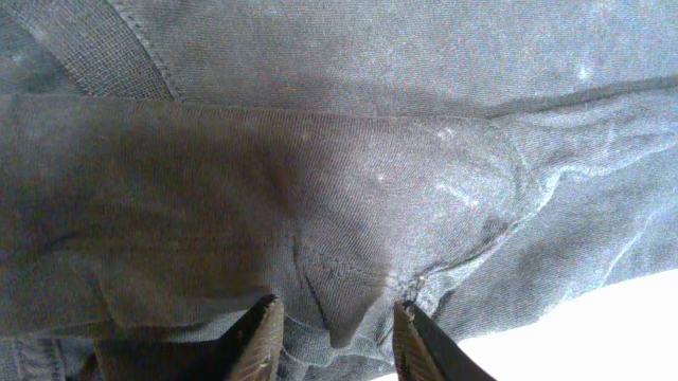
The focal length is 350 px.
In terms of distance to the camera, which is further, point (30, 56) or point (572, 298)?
point (572, 298)

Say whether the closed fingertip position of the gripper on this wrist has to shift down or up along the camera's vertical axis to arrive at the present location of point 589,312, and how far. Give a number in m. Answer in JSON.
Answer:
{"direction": "down", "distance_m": 0.022}

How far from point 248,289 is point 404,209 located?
50 millimetres

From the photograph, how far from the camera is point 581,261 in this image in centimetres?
13.0

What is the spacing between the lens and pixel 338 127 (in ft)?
0.307

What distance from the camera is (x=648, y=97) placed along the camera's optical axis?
135mm

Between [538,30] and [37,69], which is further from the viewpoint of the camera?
[538,30]

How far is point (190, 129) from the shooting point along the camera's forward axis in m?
0.087

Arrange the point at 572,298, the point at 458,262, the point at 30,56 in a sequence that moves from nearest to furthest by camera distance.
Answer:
the point at 30,56
the point at 458,262
the point at 572,298

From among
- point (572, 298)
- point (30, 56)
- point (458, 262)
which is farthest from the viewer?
point (572, 298)

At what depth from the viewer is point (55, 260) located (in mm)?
84

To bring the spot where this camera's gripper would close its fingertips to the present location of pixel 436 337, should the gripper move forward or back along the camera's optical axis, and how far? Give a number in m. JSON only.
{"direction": "back", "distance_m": 0.025}

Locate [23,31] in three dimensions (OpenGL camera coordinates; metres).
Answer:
(-0.076, 0.038, -0.082)

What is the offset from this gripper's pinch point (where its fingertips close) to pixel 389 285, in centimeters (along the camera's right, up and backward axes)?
(1.6, 0.5, -1.0)

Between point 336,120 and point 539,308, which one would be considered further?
point 539,308

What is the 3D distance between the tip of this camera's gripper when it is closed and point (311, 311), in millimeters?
9

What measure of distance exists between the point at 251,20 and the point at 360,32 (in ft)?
0.104

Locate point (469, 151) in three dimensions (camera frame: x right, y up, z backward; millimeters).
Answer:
(40, 12, -105)

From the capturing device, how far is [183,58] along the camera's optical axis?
0.092m

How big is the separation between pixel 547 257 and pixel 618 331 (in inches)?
3.12

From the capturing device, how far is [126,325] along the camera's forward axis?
0.284 feet

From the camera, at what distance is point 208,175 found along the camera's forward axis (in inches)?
3.54

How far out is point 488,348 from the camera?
0.468 feet

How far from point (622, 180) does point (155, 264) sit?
6.79 inches

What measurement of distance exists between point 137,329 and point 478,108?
0.405 ft

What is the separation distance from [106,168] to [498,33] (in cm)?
12.4

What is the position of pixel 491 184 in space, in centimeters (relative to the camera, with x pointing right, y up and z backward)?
(4.8, 0.2, -10.9)
